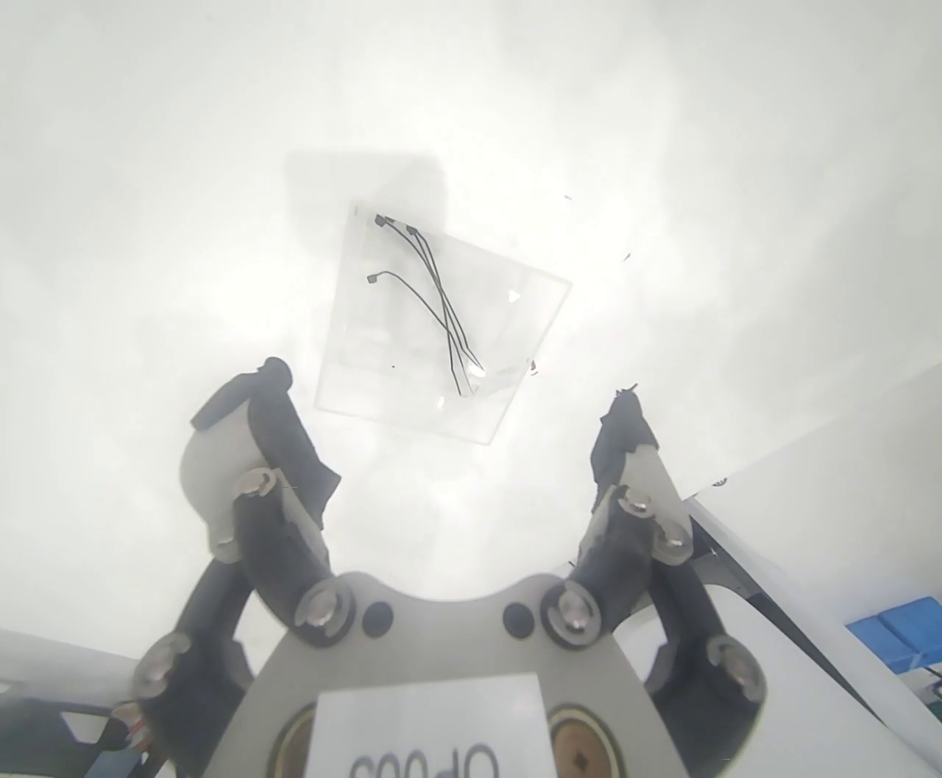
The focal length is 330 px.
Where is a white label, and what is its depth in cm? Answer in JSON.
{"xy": [475, 728], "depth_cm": 4.7}
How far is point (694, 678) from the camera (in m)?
0.064
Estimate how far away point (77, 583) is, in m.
0.263
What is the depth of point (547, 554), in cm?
31.3
